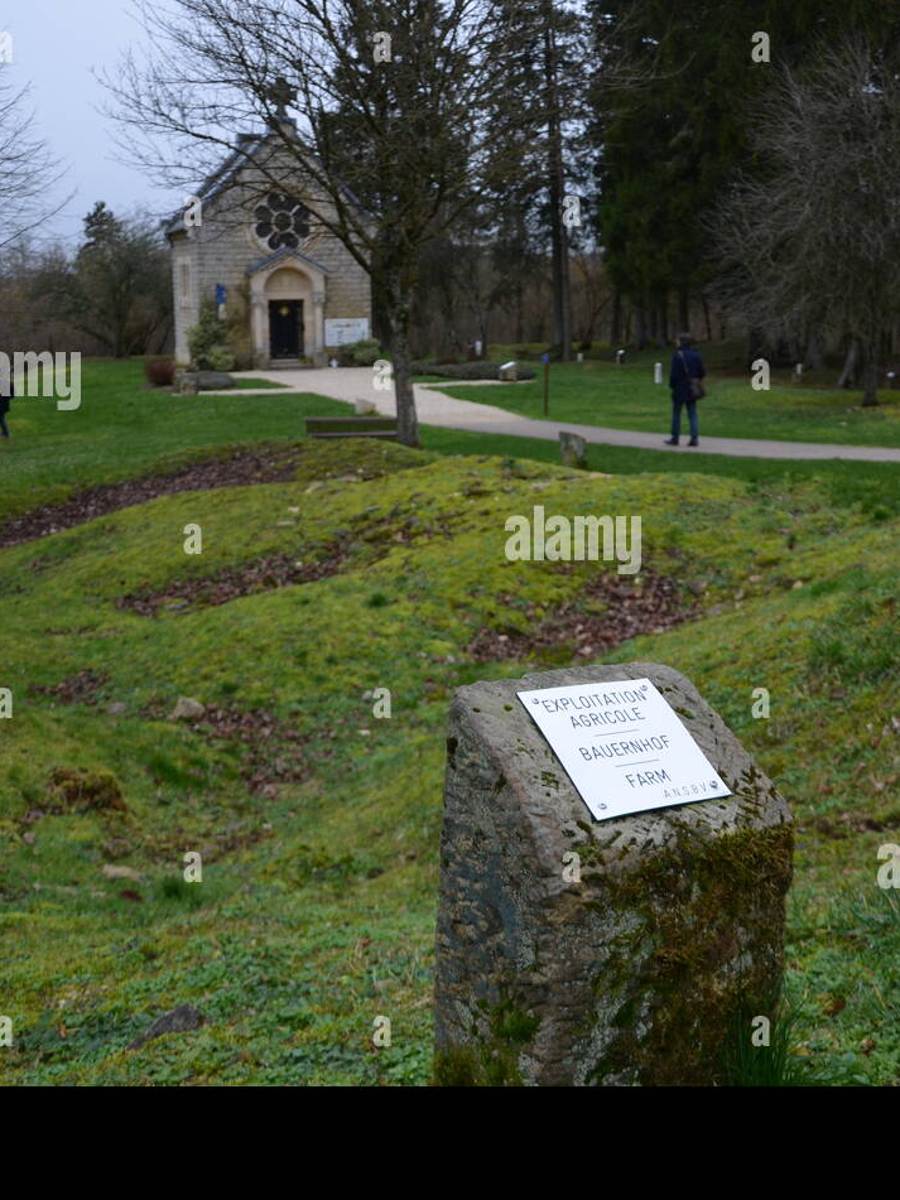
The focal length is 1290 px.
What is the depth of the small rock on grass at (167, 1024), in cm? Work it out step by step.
Endpoints: (129, 1043), (206, 1019)
Physical size ≈ 32.8 cm
Size in pixels = √((206 − 129)² + (1043 − 1019)²) = 81 px
Distance from the camera = focal length × physical size / size in pixels = 1290 × 32.8 / 81 = 522.4 cm
